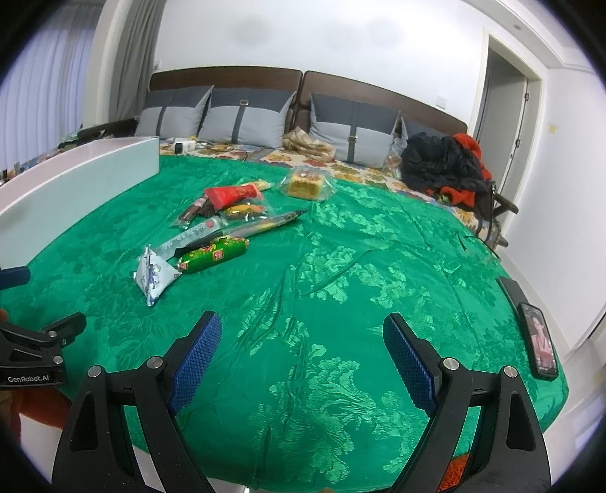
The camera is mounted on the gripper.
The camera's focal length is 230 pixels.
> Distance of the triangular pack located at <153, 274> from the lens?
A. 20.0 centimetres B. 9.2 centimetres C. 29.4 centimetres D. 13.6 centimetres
A.
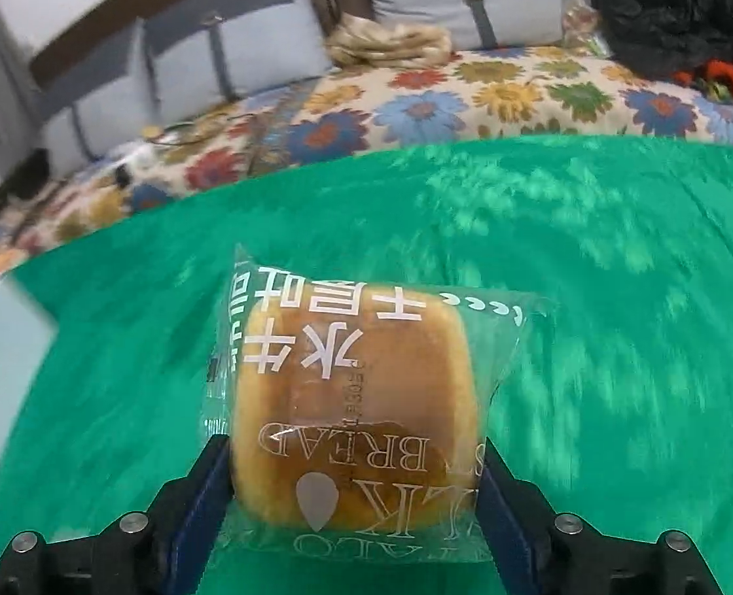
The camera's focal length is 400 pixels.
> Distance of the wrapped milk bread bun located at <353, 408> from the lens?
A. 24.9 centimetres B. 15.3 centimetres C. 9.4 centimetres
C.
